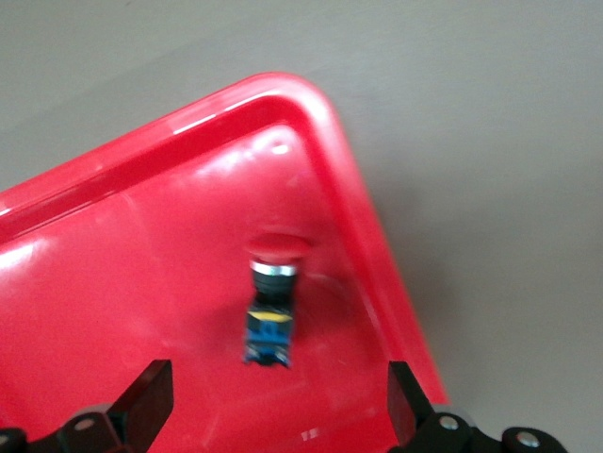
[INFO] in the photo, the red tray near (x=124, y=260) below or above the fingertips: above
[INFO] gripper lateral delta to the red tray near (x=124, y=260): 11.4 cm to the left
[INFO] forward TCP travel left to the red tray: 9.1 cm
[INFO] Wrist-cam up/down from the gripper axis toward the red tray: up
